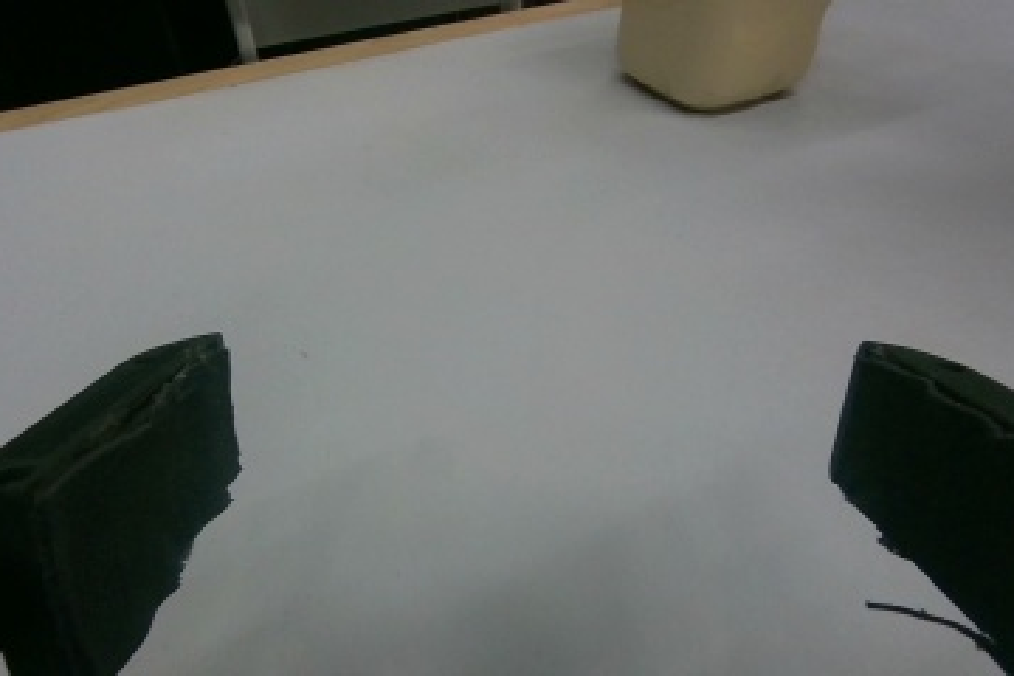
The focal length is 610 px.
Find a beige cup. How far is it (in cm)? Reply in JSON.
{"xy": [722, 49], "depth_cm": 28.7}
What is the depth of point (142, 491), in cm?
6.5
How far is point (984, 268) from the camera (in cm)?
21.5
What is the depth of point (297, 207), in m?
0.261
